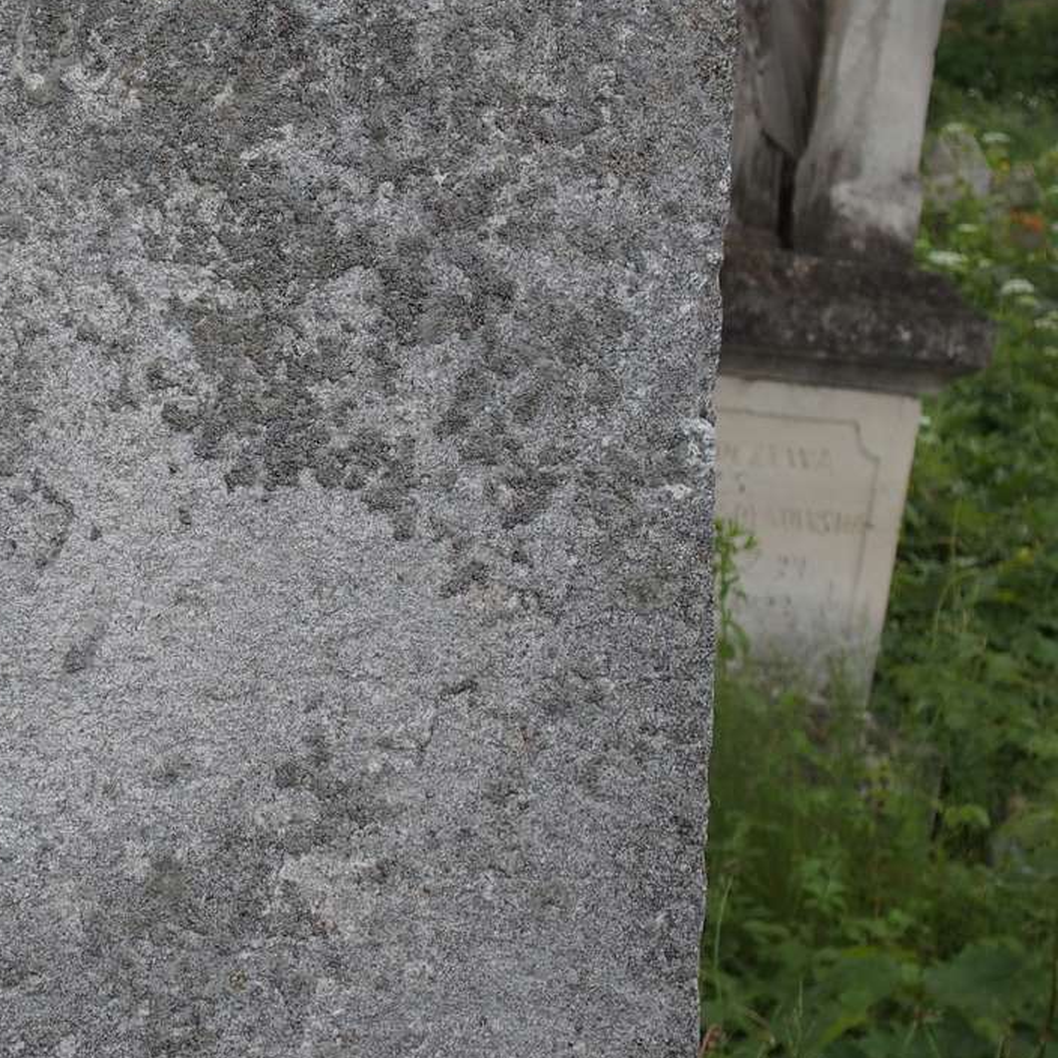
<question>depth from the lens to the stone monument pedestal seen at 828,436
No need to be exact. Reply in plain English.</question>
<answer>The stone monument pedestal seen at 828,436 sits about 16ft away.</answer>
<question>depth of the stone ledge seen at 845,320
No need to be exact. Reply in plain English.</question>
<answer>The stone ledge seen at 845,320 sits about 16ft away.</answer>
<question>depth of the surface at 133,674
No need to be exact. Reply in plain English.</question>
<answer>The surface at 133,674 sits about 8ft away.</answer>
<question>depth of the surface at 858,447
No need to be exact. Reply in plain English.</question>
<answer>The surface at 858,447 sits about 16ft away.</answer>
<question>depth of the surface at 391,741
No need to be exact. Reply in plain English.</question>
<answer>The surface at 391,741 sits about 8ft away.</answer>
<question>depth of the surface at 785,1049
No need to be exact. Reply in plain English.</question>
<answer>The surface at 785,1049 sits about 12ft away.</answer>
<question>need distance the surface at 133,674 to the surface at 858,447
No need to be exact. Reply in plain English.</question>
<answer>About 9ft apart.</answer>
